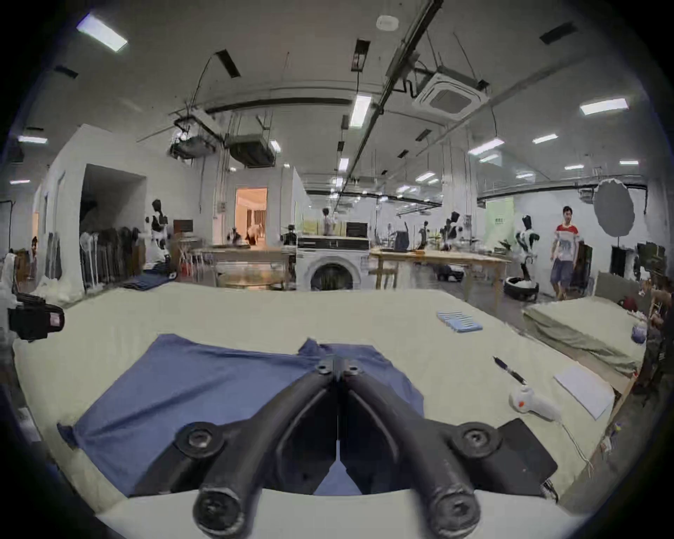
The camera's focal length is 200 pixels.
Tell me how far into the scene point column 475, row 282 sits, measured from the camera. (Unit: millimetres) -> 3958 millimetres
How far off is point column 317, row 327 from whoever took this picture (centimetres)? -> 66.7 centimetres
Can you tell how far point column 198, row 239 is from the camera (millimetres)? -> 4781 millimetres
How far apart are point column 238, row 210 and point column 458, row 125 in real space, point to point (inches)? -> 294.0 inches
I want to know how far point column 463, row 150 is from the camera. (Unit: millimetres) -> 5355 millimetres
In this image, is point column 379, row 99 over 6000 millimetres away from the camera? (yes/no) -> no
